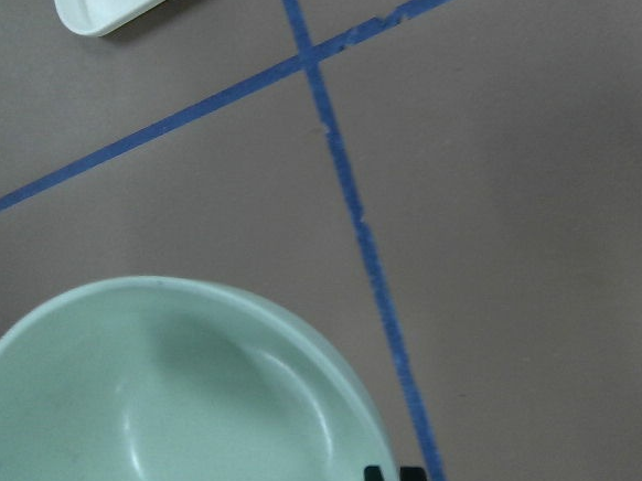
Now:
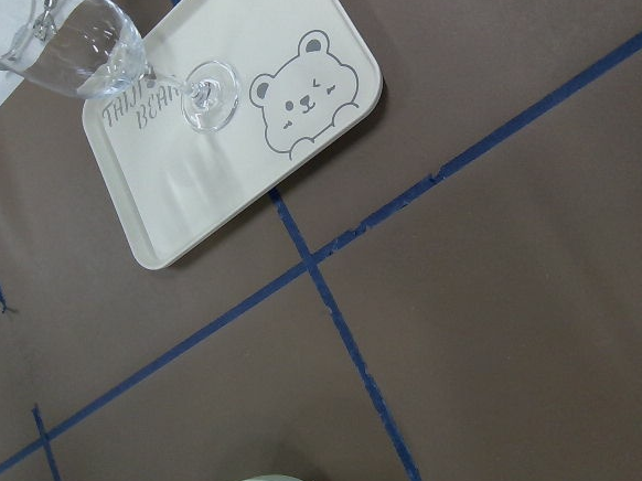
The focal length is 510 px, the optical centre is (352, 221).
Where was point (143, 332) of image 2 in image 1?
[60, 125]
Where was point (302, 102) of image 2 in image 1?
out of view
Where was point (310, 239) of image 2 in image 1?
[315, 25]
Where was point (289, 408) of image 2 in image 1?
[245, 251]
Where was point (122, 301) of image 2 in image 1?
[36, 79]
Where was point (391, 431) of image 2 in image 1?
[379, 301]
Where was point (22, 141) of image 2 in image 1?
out of view
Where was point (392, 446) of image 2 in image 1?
[377, 319]
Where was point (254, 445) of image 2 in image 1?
hidden
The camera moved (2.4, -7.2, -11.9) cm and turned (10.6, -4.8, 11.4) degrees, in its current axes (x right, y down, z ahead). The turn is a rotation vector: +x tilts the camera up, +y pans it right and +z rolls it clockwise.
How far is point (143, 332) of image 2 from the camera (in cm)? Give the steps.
Same point in image 1: (60, 125)
Lens distortion: small
Without the rotation = (60, 125) rotated by (-10.6, 4.8, -11.4) degrees = (113, 274)
Shift in y = 274 - 332 = -58 px
Pixels from centre = 274 - 221 = 53 px
Depth = (focal length · move down - pixels from centre · move ahead) / shift = (510 · (-7.2) - 53 · (-11.9)) / (-58) = (-3672 - (-630.7)) / (-58) = -3041.3 / (-58) = 52.4 cm
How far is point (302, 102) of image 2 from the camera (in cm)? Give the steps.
Same point in image 1: out of view, so can't triangulate
Estimated depth ≈ 45.2 cm
